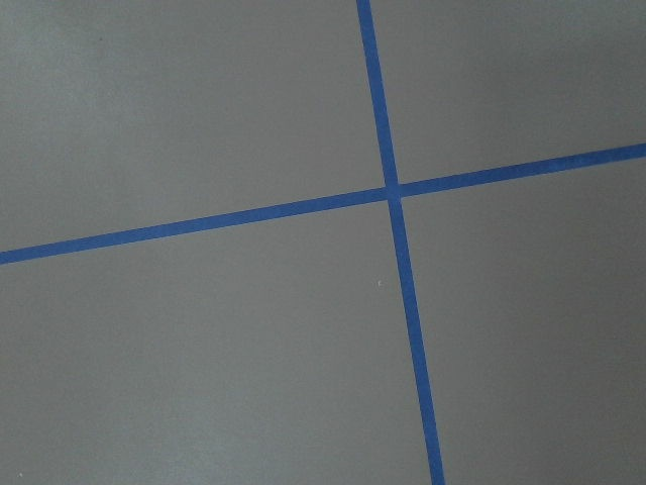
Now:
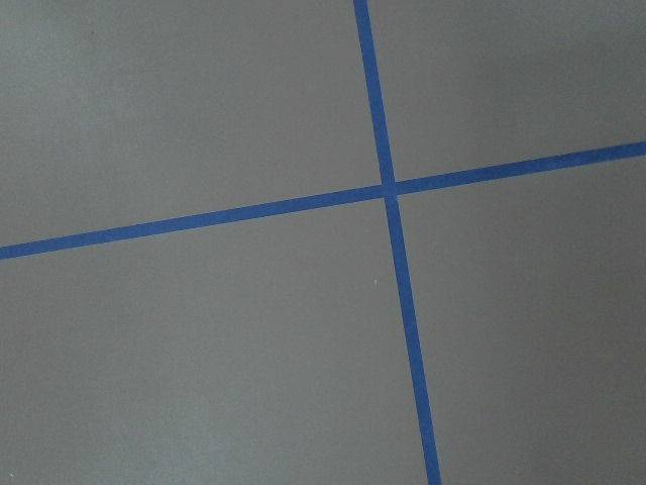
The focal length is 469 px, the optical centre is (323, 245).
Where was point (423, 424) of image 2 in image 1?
[427, 425]
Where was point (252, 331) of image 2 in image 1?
[257, 333]
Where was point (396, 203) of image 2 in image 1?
[399, 205]
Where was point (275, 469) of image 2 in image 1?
[280, 469]
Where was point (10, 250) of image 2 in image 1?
[20, 252]
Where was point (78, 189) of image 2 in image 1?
[86, 192]
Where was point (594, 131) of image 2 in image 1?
[596, 133]
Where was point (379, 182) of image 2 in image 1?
[382, 184]
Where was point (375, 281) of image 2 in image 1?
[379, 282]
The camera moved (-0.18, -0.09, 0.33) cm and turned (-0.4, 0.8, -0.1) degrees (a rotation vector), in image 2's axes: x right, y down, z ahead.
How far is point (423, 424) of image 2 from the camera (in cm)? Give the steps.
Same point in image 1: (427, 425)
Lens distortion: small
Without the rotation = (427, 425) rotated by (0.4, -0.8, 0.1) degrees = (420, 421)
Disparity in x = 420 − 423 = -3 px, too small to triangulate
Depth ≈ 35.7 cm
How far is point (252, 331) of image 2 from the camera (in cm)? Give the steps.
Same point in image 1: (257, 333)
Lens distortion: small
Without the rotation = (257, 333) rotated by (0.4, -0.8, 0.1) degrees = (250, 330)
Disparity in x = 250 − 252 = -2 px, too small to triangulate
Depth ≈ 36.6 cm
